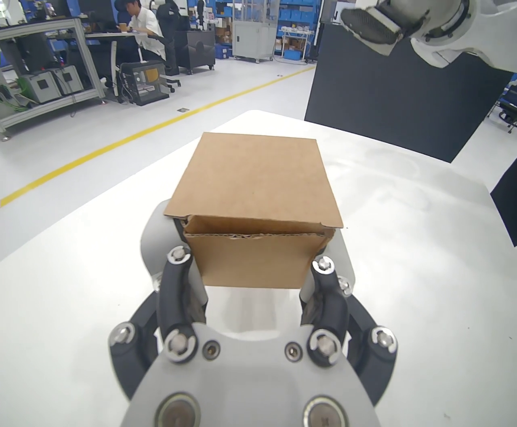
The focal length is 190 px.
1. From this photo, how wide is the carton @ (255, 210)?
85 millimetres
